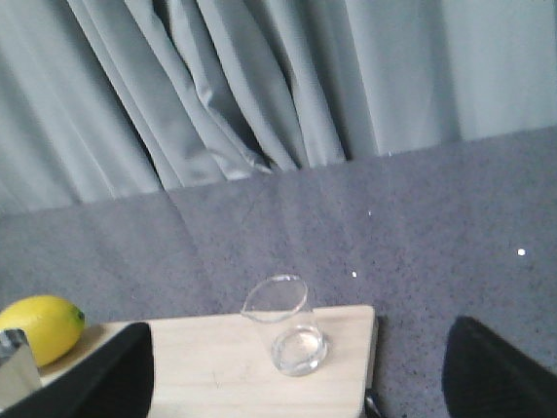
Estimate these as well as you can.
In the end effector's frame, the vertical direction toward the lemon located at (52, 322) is down.
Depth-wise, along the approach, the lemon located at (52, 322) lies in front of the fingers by 28.2 cm.
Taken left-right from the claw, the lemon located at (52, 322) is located 22.6 cm left.
